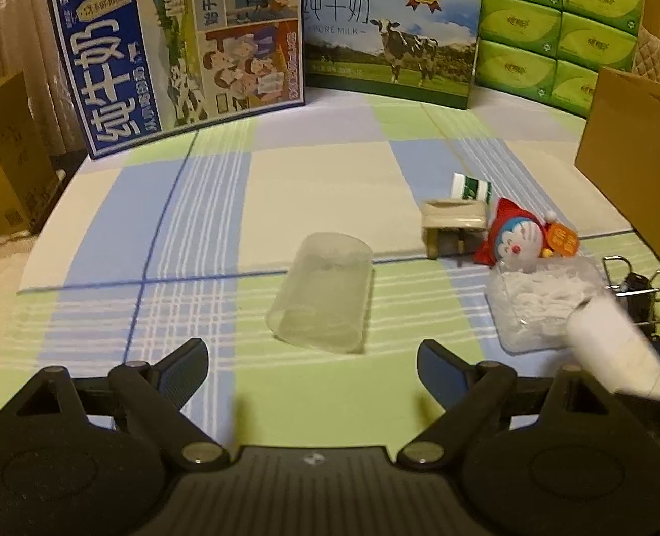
I want to know how far the surface at (528, 268) is from the camera. Reply in plain English. It's about 23.1 cm away.
I want to know how far the surface at (603, 412) is from the camera. Reply in plain English. It's about 6.7 cm away.
I want to know how far the surface at (345, 439) is from the camera. Reply in plain English. It's about 18.1 cm away.
